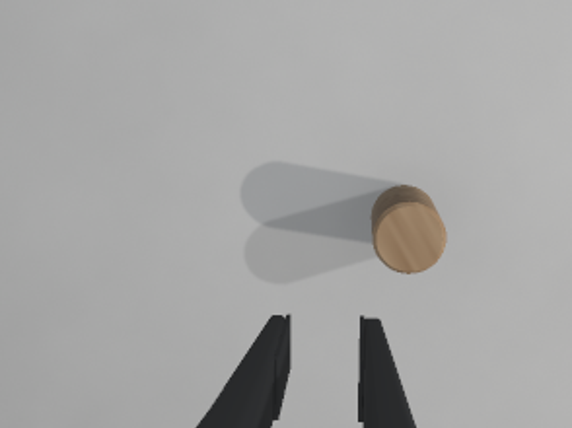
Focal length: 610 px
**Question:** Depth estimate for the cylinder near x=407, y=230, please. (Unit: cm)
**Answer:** 18.7 cm

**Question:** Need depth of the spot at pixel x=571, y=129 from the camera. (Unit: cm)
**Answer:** 19.9 cm

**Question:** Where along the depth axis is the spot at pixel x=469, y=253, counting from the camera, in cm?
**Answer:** 21.4 cm

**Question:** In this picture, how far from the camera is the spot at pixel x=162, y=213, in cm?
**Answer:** 22.4 cm

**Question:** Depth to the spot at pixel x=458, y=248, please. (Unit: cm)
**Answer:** 21.4 cm

